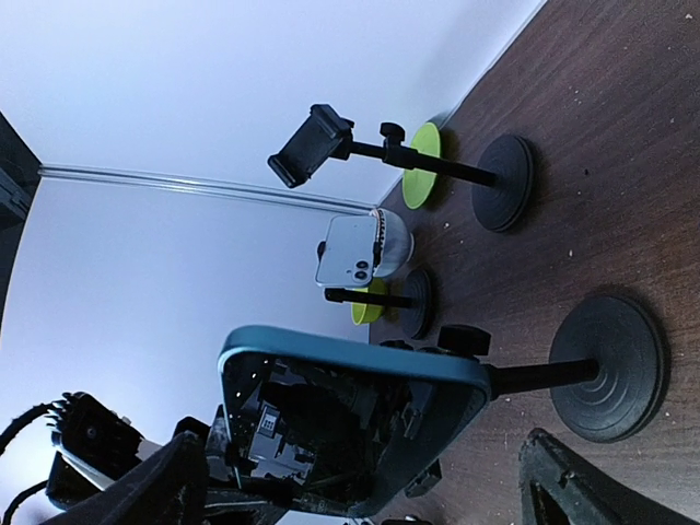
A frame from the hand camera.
how far is it the point at (106, 255) to the point at (509, 217)
Give it in mm. A rough figure will do. Digits only.
860
How far off is the point at (293, 96) from the point at (441, 281) in mm? A rough figure will do. Digits only.
388
How far into the scene is the point at (441, 281), counting from the camera in mm? A rough figure will do. Digits only.
524
I'd like the distance from the camera to the point at (509, 217). Give it in mm. A rough figure will do. Digits only.
359
How much extra depth does the point at (163, 271) have over the point at (293, 96) in mm? A rough figure will do. Digits only.
209
Estimate the distance from the camera to the point at (199, 140). Give it in mm. A rough figure will do. Digits only.
710
